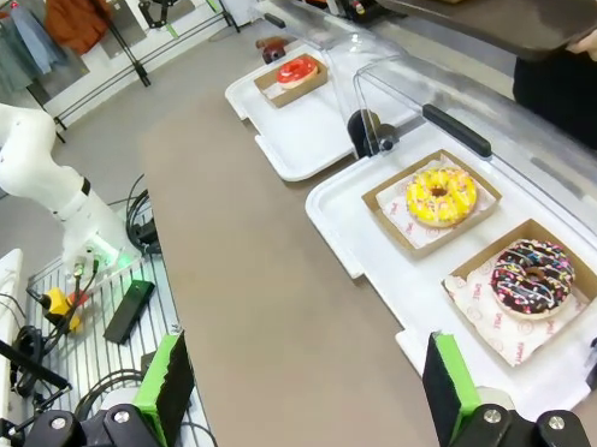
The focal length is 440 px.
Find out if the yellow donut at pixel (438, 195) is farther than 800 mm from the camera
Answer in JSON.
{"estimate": false}
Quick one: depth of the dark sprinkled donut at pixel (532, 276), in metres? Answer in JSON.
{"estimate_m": 0.416}
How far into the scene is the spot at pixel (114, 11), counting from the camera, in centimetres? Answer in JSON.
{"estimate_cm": 332.8}
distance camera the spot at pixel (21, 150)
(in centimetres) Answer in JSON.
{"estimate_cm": 72.8}
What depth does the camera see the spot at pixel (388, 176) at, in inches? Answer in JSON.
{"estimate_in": 24.6}
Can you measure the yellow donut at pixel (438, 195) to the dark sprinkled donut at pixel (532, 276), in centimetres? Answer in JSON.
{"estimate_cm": 18.1}
